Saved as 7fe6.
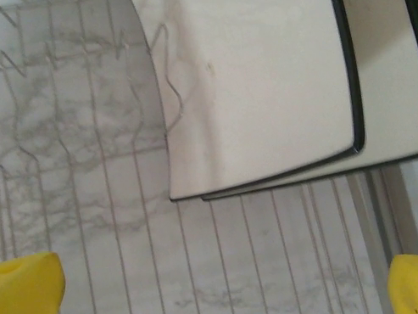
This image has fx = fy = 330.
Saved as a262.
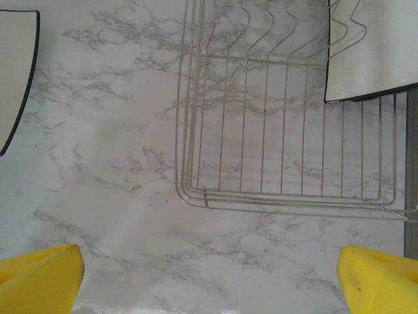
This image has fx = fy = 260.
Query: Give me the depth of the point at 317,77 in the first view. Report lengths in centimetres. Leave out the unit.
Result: 14.6
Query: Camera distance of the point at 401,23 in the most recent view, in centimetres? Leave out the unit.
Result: 28.2
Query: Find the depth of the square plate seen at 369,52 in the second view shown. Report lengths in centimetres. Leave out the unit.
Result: 31.3
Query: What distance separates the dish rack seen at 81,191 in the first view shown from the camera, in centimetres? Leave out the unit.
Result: 34.3
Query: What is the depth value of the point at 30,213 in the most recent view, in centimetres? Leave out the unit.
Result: 36.5
